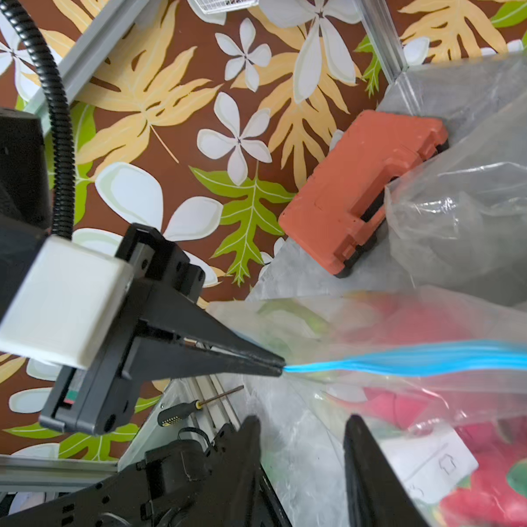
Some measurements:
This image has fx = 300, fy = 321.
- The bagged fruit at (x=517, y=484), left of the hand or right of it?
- Right, no doubt.
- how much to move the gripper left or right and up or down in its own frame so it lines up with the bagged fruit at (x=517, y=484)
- The gripper should go 136 mm to the right and 110 mm down.
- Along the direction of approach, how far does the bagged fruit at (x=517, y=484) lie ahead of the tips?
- 46 mm.
